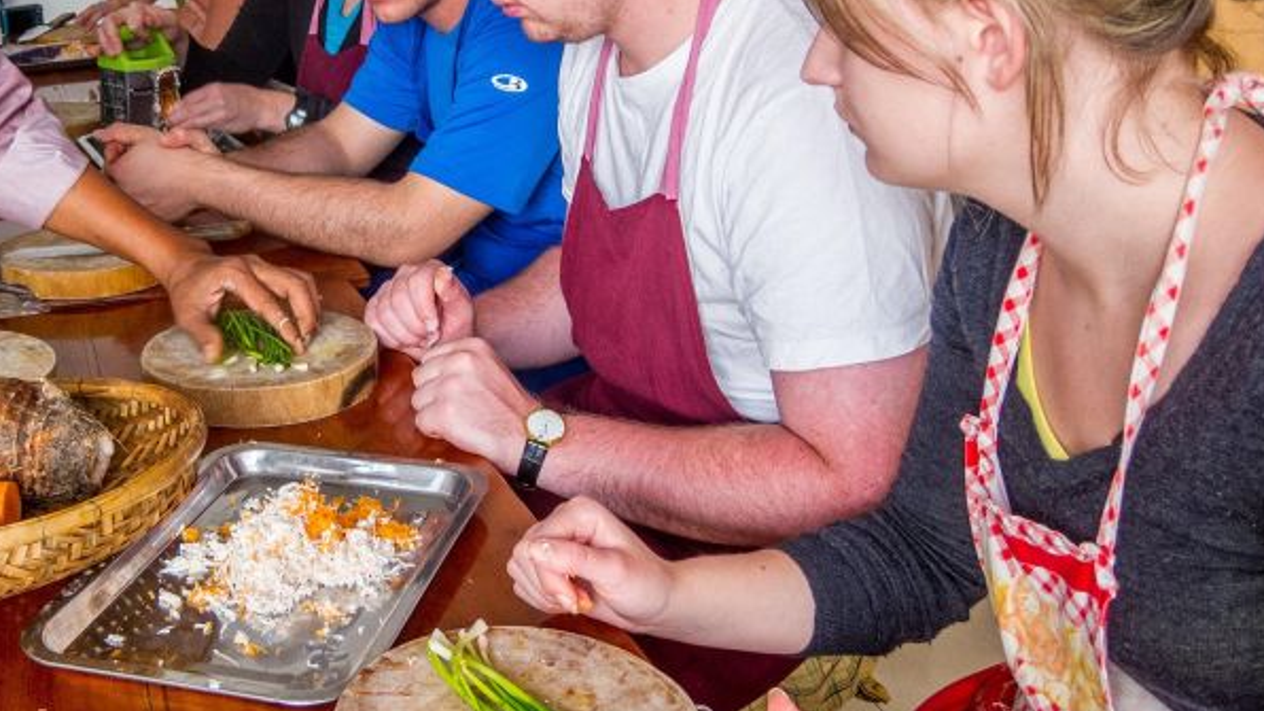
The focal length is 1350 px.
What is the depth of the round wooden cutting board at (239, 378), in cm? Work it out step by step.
Endpoints: (144, 373), (379, 351)
Physical size ≈ 31.2 cm
Size in the image = √((379 - 144)² + (373 - 351)²) = 236 px
Depth = focal length × physical size / size in the image = 1350 × 31.2 / 236 = 178.5 cm
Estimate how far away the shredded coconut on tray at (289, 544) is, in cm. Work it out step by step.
Endpoints: (169, 556), (417, 551)
Physical size ≈ 25.1 cm
Size in the image = √((417 - 169)² + (556 - 551)²) = 248 px
Depth = focal length × physical size / size in the image = 1350 × 25.1 / 248 = 136.6 cm
